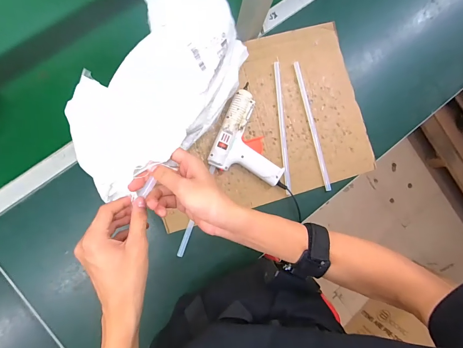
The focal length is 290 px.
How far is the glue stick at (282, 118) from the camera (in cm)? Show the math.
Edges: (276, 61), (288, 188)
Real size ≈ 28.8 cm
Apparent size = √((288 − 276)² + (188 − 61)²) = 128 px
Distance = focal length × real size / apparent size = 290 × 28.8 / 128 = 65.2 cm
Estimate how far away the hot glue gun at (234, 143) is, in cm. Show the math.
Edges: (237, 91), (276, 185)
Real size ≈ 22.2 cm
Apparent size = √((276 − 237)² + (185 − 91)²) = 102 px
Distance = focal length × real size / apparent size = 290 × 22.2 / 102 = 63.1 cm
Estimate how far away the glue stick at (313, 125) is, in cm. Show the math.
Edges: (295, 61), (329, 191)
Real size ≈ 30.8 cm
Apparent size = √((329 − 295)² + (191 − 61)²) = 134 px
Distance = focal length × real size / apparent size = 290 × 30.8 / 134 = 66.7 cm
